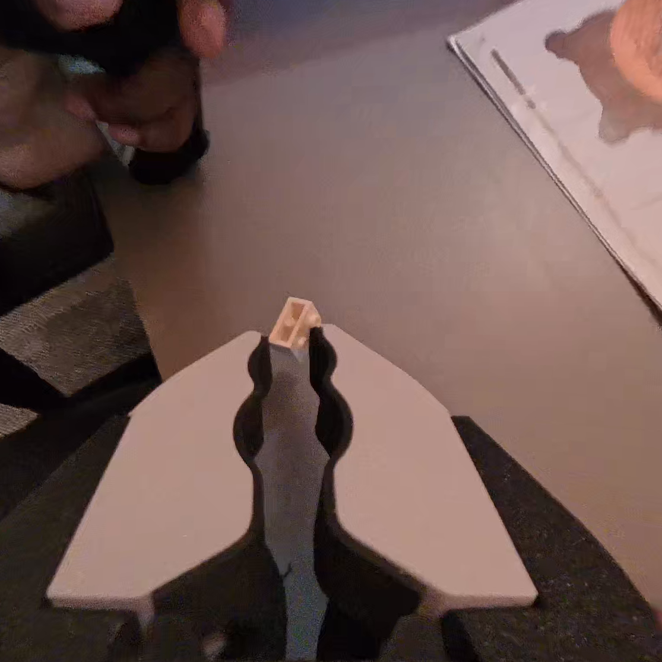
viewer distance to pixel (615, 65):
196 mm
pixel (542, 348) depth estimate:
167 mm
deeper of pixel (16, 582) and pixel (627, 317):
pixel (627, 317)
